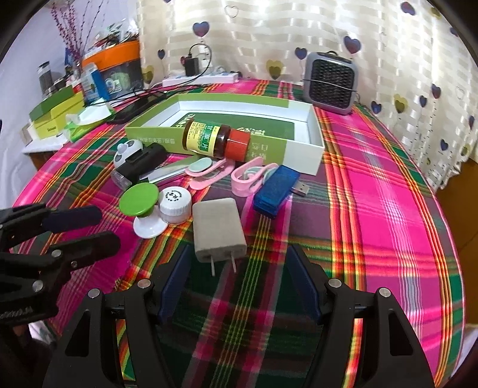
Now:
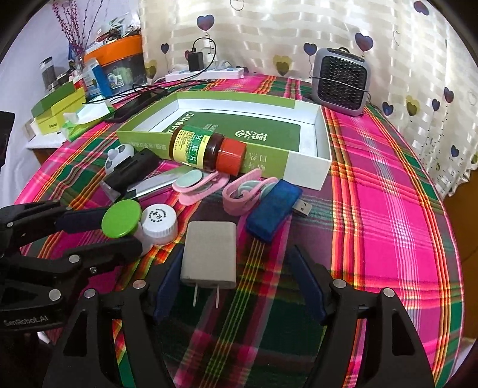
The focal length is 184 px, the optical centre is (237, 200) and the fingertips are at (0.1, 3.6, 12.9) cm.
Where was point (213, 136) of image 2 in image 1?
[222, 127]
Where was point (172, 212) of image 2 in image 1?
[187, 193]
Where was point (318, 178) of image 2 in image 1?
[314, 165]
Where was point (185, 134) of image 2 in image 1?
[197, 125]
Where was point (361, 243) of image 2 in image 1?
[356, 218]
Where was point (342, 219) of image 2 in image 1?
[337, 198]
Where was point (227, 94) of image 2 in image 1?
[226, 96]
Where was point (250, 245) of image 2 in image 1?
[258, 220]
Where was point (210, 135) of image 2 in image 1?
[219, 126]
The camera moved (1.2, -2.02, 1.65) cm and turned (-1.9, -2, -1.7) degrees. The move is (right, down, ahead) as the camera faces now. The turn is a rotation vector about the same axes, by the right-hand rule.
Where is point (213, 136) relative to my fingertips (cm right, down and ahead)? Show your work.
Match in image 1: (222, 127)
Lens distortion: small
Without the rotation = (222, 127) rotated by (1.9, 2, 1.7) degrees = (231, 120)
Parallax in x = 231 − 213 = 18 px
Pixels from centre = 231 − 237 = -6 px
Depth = (focal length × move right − pixels from centre × move ahead) / parallax = (184 × 1.2 − (-6) × 1.65) / 18 = (220.8 − (-9.9)) / 18 = 230.7 / 18 = 12.8 cm
Right of the camera ≈ -1.7 cm
Down from the camera ≈ -4.7 cm
Offset = (right, down, depth) − fingertips = (-1.7, -4.7, 12.8) − (0.1, 3.6, 12.9) = (-1.8, -8.3, -0.1) cm
Would the fingertips close on that exact spot? no
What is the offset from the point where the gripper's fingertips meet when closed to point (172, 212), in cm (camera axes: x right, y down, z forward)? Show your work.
Match in image 1: (187, 193)
Lens distortion: small
Without the rotation = (187, 193) rotated by (1.9, 2, 1.7) degrees = (194, 186)
Parallax in y = 186 − 212 = -26 px
Pixels from centre = 186 − 200 = -14 px
Depth = (focal length × move down − pixels from centre × move ahead) / parallax = (184 × (-2.02) − (-14) × 1.65) / (-26) = (-371.68 − (-23.1)) / (-26) = -348.58 / (-26) = 13.4 cm
Right of the camera ≈ -5.0 cm
Down from the camera ≈ 0.9 cm
Offset = (right, down, depth) − fingertips = (-5.0, 0.9, 13.4) − (0.1, 3.6, 12.9) = (-5.1, -2.7, 0.5) cm
Would the fingertips close on that exact spot? no
